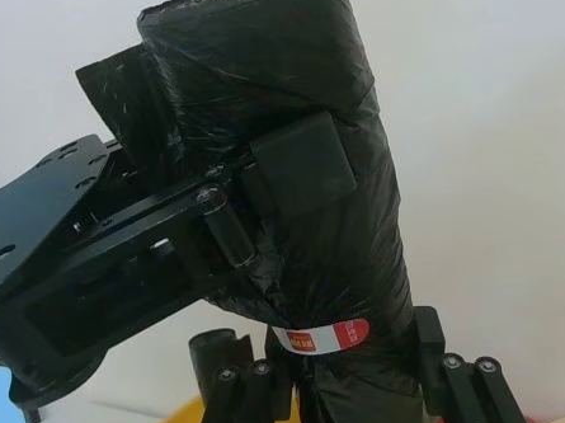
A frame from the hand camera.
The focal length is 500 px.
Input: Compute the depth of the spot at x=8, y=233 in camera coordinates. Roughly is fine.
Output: The camera is 109 millimetres from the spot at x=8, y=233.
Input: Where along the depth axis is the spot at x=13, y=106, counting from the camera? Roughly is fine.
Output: Close to 722 millimetres.
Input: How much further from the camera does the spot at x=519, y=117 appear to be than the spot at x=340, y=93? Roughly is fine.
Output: About 242 millimetres.
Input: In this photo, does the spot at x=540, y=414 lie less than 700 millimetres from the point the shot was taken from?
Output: yes
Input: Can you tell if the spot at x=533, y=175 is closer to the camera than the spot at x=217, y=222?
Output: no
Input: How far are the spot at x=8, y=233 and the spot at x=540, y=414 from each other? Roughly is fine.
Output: approx 439 millimetres
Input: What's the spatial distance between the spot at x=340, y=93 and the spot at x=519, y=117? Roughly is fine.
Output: Estimated: 297 millimetres.
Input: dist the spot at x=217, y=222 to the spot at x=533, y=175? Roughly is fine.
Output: Looks like 337 millimetres.
